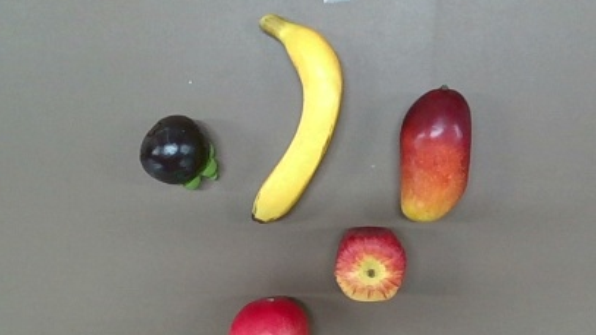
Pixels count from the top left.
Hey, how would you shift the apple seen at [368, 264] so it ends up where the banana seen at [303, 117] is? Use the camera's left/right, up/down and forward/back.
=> 6 centimetres left, then 13 centimetres up, then 1 centimetre forward
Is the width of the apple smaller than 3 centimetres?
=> No
